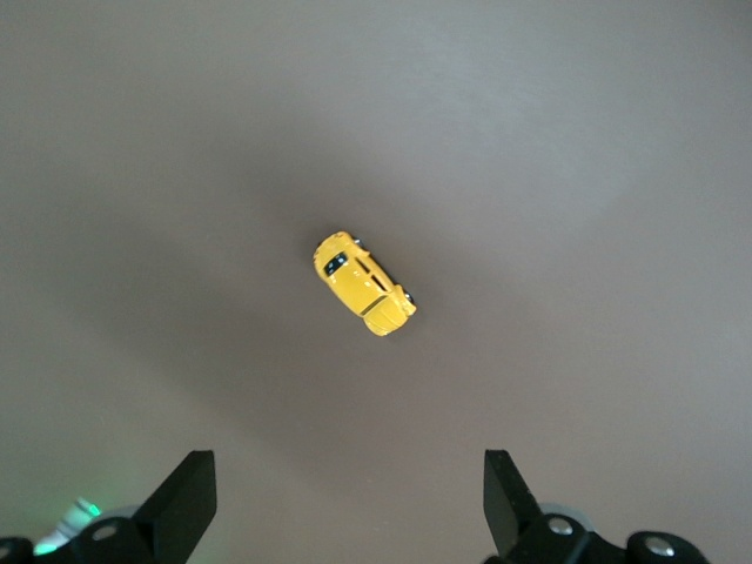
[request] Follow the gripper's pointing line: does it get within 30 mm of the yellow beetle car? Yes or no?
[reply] no
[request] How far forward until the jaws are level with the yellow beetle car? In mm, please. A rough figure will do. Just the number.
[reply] 240
